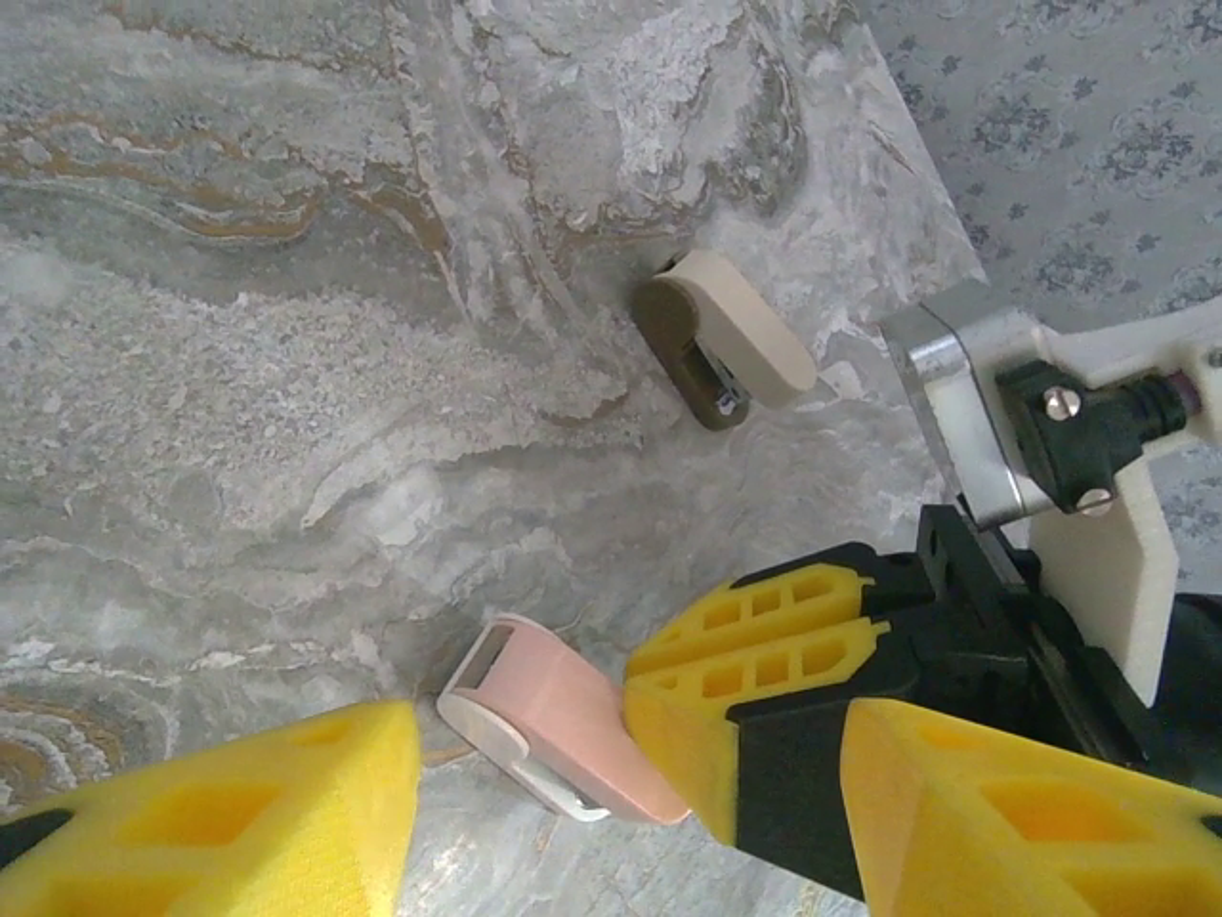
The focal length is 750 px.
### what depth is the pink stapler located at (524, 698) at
17.5 cm

